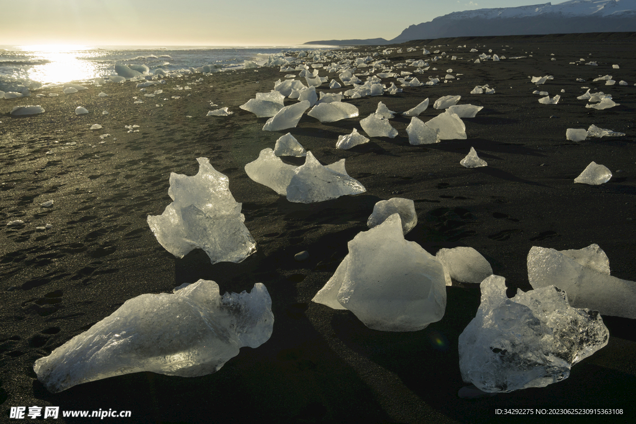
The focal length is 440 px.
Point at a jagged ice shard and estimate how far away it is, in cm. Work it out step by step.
Location: (163, 337)
Edge pixels: (35, 369), (269, 308)
Apparent span = √((269 - 35)² + (369 - 308)²) = 242 px
Physical span ≈ 70.0 cm
Depth = focal length × physical span / apparent span = 440 × 70.0 / 242 = 127.3 cm
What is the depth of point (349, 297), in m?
1.318
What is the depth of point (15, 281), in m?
1.474
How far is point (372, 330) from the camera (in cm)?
131.9
